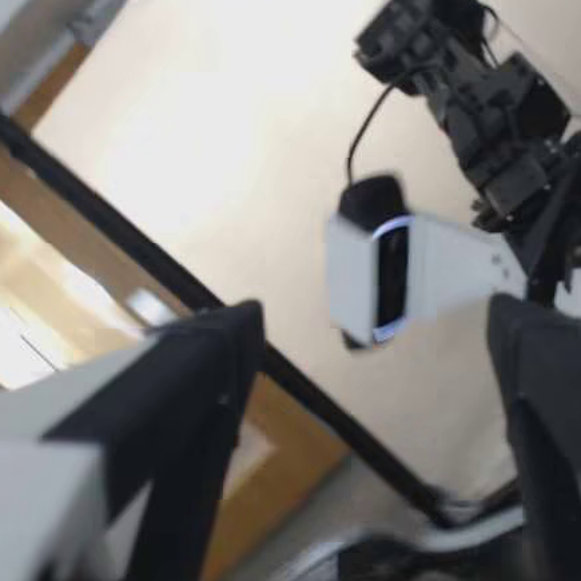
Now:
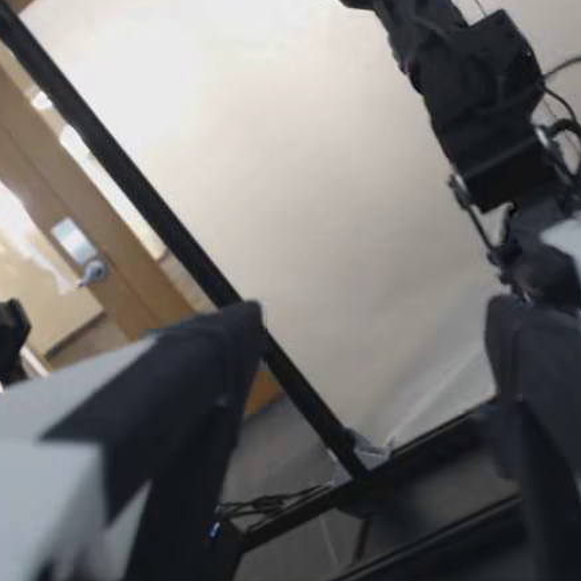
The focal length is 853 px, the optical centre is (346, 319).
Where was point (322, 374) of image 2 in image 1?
[395, 432]
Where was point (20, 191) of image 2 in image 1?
[97, 267]
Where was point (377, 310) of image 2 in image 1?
[440, 357]
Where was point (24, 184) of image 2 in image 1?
[99, 260]
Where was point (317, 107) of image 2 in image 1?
[341, 163]
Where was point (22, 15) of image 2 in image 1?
[36, 131]
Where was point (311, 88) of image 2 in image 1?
[332, 145]
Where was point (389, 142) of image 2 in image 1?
[421, 184]
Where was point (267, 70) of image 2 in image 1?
[284, 135]
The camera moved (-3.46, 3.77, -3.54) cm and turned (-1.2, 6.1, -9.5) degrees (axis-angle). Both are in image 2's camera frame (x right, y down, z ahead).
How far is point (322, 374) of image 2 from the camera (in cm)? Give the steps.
Match in image 1: (395, 432)
Lens distortion: small
Without the rotation = (395, 432) rotated by (1.2, -6.1, 9.5) degrees = (287, 413)
Parallax in y = 413 - 374 = 39 px
Pixels from centre = 413 - 319 = 94 px
Depth = (focal length * move down - pixels from centre * move ahead) / parallax = (853 * 3.77 - 94 * (-3.54)) / 39 = (3215.81 - (-332.76)) / 39 = 3548.57 / 39 = 91.0 cm
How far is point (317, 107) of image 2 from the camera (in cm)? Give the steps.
Match in image 1: (341, 163)
Lens distortion: small
Without the rotation = (341, 163) rotated by (1.2, -6.1, 9.5) degrees = (278, 138)
Parallax in x = 278 - 317 = -39 px
Pixels from centre = 278 - 346 = -68 px
Depth = (focal length * move right - pixels from centre * move ahead) / parallax = (853 * (-3.46) - (-68) * (-3.54)) / (-39) = (-2951.38 - 240.72) / (-39) = -3192.1 / (-39) = 81.8 cm
